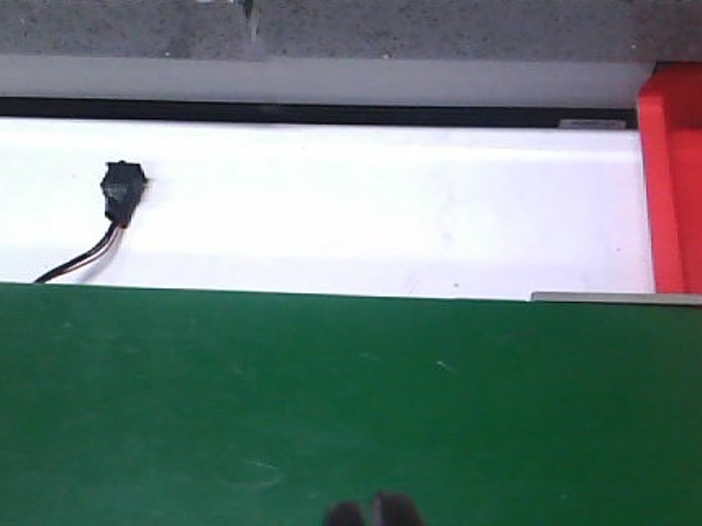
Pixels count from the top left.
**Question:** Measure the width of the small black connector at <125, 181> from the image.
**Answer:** 0.9 in

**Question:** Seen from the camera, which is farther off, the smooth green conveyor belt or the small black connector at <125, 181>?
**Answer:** the small black connector

